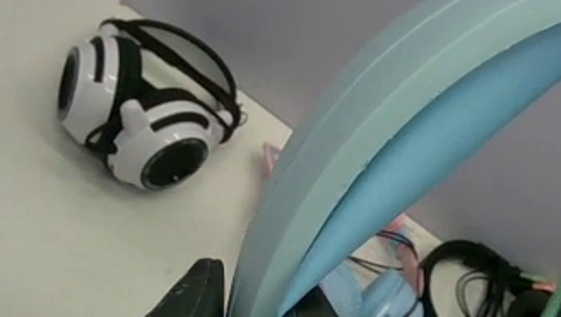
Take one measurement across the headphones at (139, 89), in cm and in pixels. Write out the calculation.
Actual span ≈ 14.1 cm
Edge pixels: (89, 39), (206, 157)
Span in pixels = √((206 − 89)² + (157 − 39)²) = 166 px
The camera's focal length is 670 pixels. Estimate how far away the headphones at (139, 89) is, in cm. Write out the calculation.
Depth = focal length × actual span ÷ span in pixels = 670 × 14.1 ÷ 166 = 56.9 cm
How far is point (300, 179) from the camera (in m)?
0.11
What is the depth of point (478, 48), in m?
0.10
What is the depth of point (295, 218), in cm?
10.9
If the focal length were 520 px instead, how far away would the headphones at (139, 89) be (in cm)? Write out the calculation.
Depth = focal length × actual span ÷ span in pixels = 520 × 14.1 ÷ 166 = 44.2 cm
